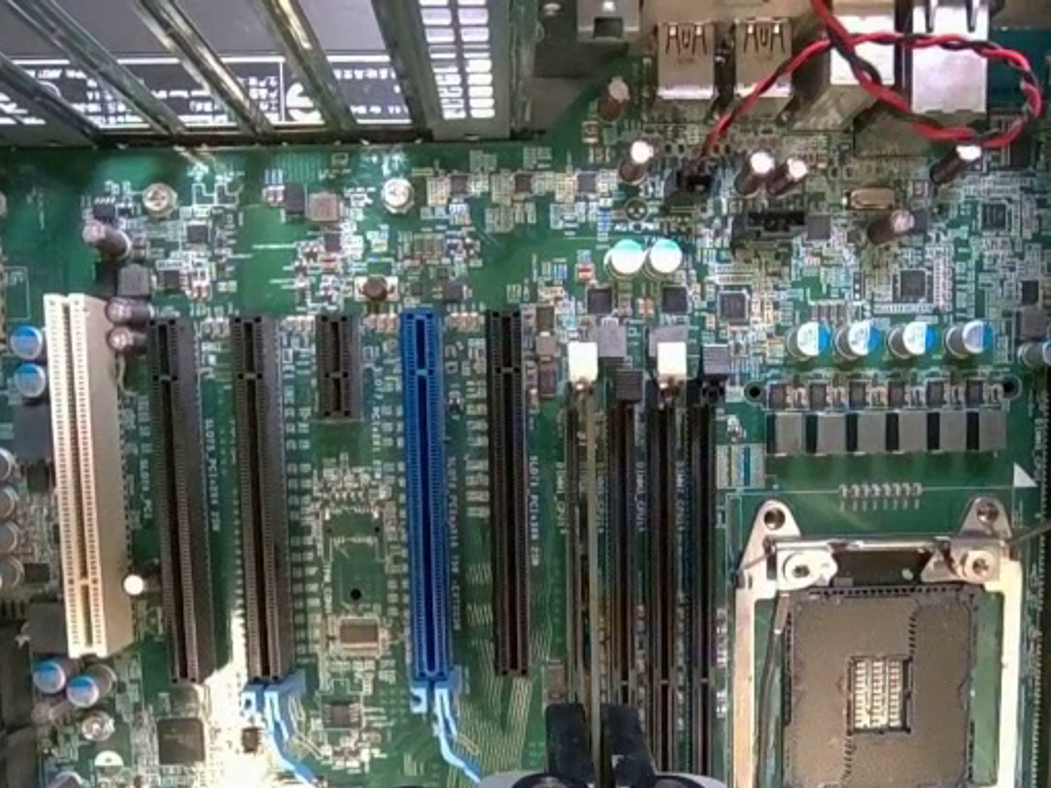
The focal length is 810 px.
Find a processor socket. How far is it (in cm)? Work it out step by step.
Pixel: (880, 681)
Opposite edges: (732, 658), (1021, 658)
Apparent span = 1021 - 732 = 289 px
True span ≈ 7.8 cm
Depth = focal length * true span / apparent span = 810 * 7.8 / 289 = 21.9 cm
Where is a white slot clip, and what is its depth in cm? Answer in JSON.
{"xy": [582, 362], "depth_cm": 18.9}
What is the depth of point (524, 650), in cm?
20.5
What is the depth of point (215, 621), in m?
0.208
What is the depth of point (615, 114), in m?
0.196
